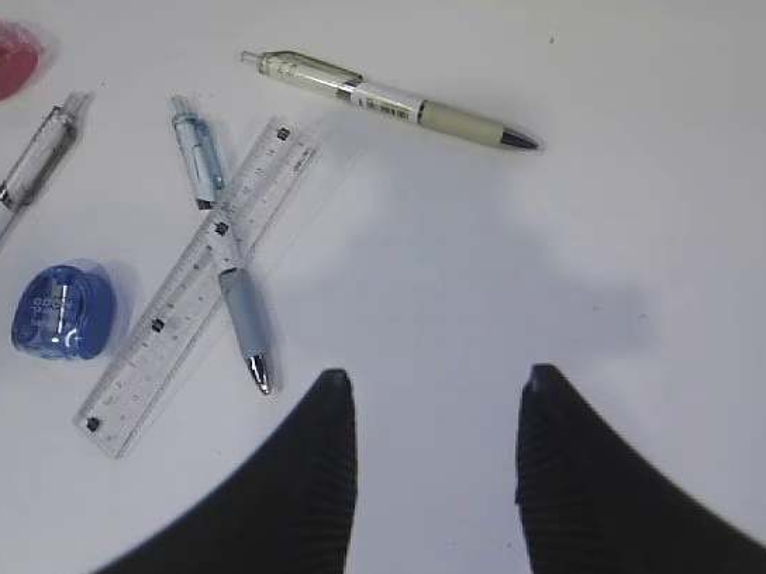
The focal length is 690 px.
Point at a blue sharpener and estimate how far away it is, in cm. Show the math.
Pixel: (66, 311)
Edge pixels: (64, 265), (64, 359)
Span in pixels = 359 - 265 = 94 px
Actual span ~ 4.1 cm
Distance from the camera = focal length * actual span / span in pixels = 690 * 4.1 / 94 = 30.1 cm
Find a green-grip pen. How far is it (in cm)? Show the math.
Pixel: (394, 101)
Edge pixels: (245, 51), (535, 150)
Span in pixels = sqrt((535 - 245)**2 + (150 - 51)**2) = 306 px
Actual span ~ 15.0 cm
Distance from the camera = focal length * actual span / span in pixels = 690 * 15.0 / 306 = 33.8 cm
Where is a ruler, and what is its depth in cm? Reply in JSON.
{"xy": [196, 291], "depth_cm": 30.6}
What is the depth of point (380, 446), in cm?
28.0
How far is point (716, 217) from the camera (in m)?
0.288
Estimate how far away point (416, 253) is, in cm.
30.1
